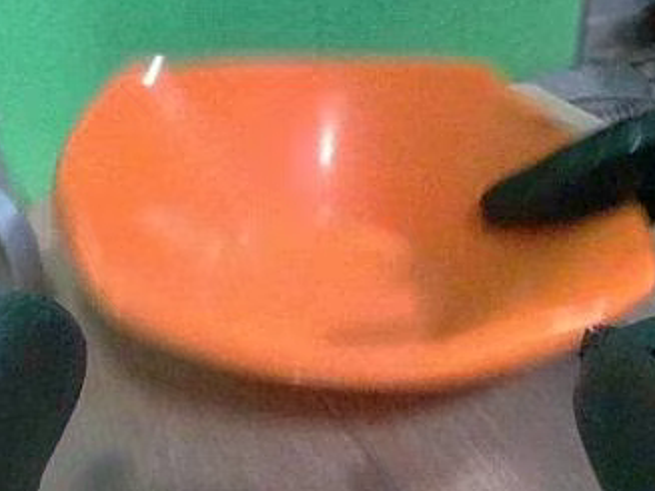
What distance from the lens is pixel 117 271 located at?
0.246 m

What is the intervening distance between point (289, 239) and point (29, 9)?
160 mm

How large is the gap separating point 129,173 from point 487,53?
26.4 cm

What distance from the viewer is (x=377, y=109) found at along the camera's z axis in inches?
14.30

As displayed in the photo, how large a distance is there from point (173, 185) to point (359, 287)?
8.6 centimetres

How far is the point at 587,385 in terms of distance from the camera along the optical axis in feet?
0.332

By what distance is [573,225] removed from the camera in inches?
11.05

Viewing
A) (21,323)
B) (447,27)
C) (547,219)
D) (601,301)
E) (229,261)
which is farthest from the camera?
(447,27)

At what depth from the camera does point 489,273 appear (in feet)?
1.006

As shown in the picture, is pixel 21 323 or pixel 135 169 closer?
pixel 21 323

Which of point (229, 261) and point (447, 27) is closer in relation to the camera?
point (229, 261)

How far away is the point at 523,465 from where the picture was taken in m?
0.253

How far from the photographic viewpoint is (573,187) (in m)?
0.271

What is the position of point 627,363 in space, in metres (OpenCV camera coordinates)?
(0.033, 0.013, 0.091)

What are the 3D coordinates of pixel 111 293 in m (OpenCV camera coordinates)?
(-0.063, 0.014, 0.231)

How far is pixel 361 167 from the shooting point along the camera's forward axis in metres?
0.360

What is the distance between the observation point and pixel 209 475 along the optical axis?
0.840 feet

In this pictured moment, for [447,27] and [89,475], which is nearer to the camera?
[89,475]

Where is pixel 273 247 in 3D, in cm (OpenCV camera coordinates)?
(-2.4, 0.1, 34.9)

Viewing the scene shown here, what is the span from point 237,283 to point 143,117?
0.079 meters

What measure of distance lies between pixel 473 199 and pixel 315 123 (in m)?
0.080

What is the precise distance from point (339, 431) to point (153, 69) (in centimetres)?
17.4

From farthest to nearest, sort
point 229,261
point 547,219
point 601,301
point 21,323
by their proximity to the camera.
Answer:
point 229,261 → point 547,219 → point 601,301 → point 21,323
